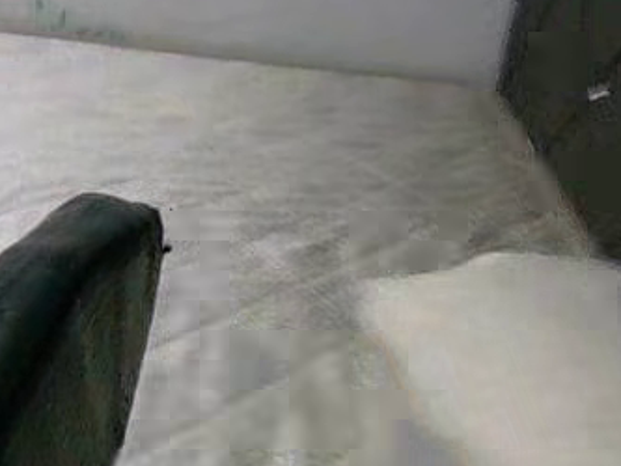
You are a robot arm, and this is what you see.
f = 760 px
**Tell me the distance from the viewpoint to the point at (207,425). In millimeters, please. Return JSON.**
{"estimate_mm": 624}

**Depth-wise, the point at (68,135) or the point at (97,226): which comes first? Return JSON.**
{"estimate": "point at (97,226)"}

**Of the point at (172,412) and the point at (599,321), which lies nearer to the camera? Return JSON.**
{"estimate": "point at (599,321)"}

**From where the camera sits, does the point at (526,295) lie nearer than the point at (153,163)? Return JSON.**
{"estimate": true}

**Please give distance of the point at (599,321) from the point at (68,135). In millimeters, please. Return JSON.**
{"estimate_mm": 731}

